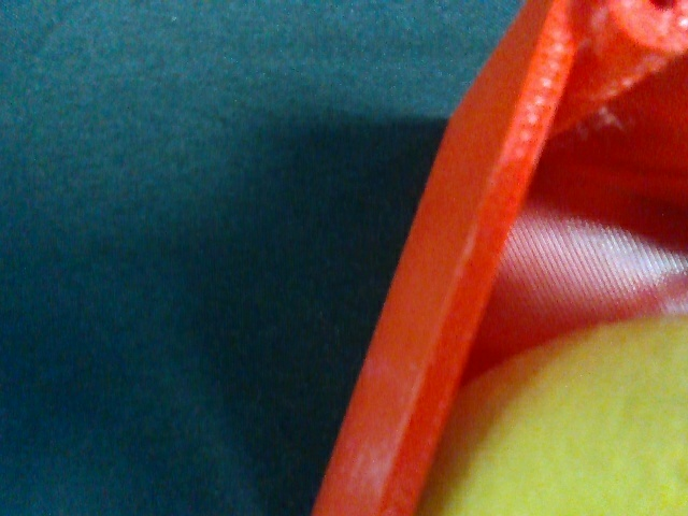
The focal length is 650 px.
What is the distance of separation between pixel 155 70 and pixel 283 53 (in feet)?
0.09

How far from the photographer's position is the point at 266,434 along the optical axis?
0.446 ft

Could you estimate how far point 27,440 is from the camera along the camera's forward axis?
0.449ft

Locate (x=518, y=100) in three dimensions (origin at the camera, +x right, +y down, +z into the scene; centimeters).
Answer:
(1.5, -1.4, 5.7)

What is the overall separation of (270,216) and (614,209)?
0.228 ft

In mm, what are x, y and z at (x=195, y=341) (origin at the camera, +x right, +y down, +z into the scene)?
(-31, 17, 136)

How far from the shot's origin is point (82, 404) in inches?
5.38

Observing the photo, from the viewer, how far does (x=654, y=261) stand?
132 millimetres

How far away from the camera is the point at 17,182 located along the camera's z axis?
137 millimetres

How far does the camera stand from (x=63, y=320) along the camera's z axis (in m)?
0.14

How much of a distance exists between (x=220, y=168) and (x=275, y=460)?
0.06 metres

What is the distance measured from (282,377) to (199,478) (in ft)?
0.09

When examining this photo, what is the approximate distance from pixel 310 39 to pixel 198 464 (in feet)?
0.30

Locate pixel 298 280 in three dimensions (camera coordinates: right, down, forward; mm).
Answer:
(-10, 4, 136)

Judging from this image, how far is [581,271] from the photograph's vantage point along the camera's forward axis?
0.13 m

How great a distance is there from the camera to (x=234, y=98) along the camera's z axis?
0.14 metres

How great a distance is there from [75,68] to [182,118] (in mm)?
24

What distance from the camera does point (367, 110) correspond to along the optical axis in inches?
5.35
